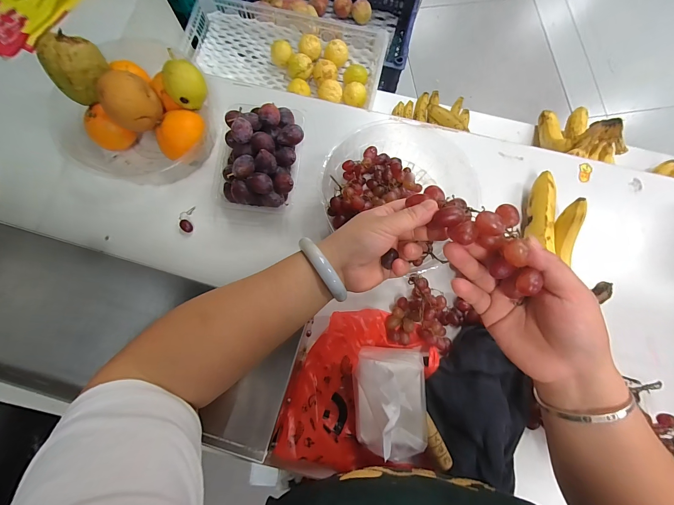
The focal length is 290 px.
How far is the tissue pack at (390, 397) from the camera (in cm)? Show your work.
Edges: (387, 348), (393, 462)
True size ≈ 15.7 cm
Size in pixels = sqrt((393 - 387)^2 + (462 - 348)^2) = 114 px
Distance from the camera = focal length * true size / size in pixels = 290 * 15.7 / 114 = 39.9 cm
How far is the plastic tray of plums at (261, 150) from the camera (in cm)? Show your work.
Edges: (265, 102), (265, 211)
True size ≈ 17.5 cm
Size in pixels = 211 - 102 = 109 px
Distance from the camera = focal length * true size / size in pixels = 290 * 17.5 / 109 = 46.6 cm
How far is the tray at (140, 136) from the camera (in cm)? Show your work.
Edges: (50, 108), (212, 108)
True size ≈ 25.6 cm
Size in pixels = 212 - 50 = 162 px
Distance from the camera = focal length * true size / size in pixels = 290 * 25.6 / 162 = 45.8 cm
